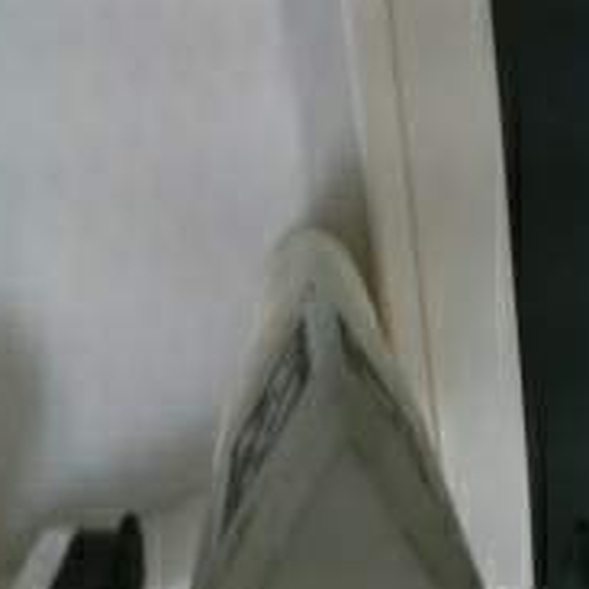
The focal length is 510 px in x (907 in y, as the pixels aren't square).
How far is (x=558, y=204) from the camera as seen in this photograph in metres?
0.145

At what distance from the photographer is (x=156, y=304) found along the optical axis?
14.7cm

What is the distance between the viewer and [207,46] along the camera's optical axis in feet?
0.450

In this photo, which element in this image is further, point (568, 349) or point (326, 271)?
point (568, 349)

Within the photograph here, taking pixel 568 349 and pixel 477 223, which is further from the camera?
pixel 568 349

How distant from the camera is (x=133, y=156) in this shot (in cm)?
14.1

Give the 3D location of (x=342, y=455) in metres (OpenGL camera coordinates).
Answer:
(0.005, -0.010, -0.056)

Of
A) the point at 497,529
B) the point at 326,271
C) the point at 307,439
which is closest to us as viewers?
the point at 307,439

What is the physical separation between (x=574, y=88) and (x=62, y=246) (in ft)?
0.476

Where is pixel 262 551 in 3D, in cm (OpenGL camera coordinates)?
(-0.4, -1.7, -6.1)

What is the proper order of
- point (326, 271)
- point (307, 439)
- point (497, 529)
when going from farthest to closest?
1. point (497, 529)
2. point (326, 271)
3. point (307, 439)

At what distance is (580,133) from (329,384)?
0.111m

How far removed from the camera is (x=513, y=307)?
12.0cm

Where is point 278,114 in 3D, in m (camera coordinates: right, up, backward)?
(-0.004, 0.028, -0.140)

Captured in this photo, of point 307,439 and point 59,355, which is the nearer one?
point 307,439

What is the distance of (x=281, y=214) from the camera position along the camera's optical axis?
0.471 feet

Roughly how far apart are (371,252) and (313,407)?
3.14 inches

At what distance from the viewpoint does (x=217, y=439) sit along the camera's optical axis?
153 millimetres

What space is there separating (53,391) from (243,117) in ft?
0.231

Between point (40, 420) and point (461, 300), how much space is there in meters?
0.119

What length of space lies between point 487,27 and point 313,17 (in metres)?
0.046

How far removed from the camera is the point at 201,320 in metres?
0.148

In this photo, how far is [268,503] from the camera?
0.067m
